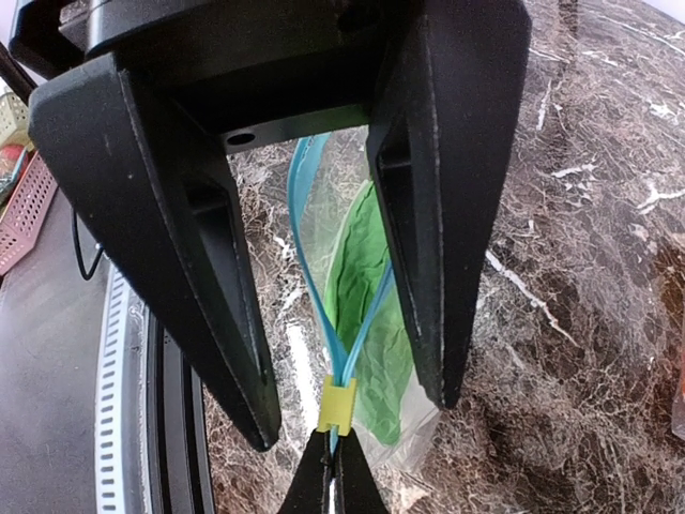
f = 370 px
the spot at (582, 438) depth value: 5.8 inches
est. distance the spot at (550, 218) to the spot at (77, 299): 18.8 inches
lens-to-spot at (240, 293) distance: 3.2 inches
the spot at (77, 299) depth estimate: 14.2 inches
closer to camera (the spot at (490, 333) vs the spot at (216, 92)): The spot at (216, 92)
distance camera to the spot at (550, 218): 8.7 inches
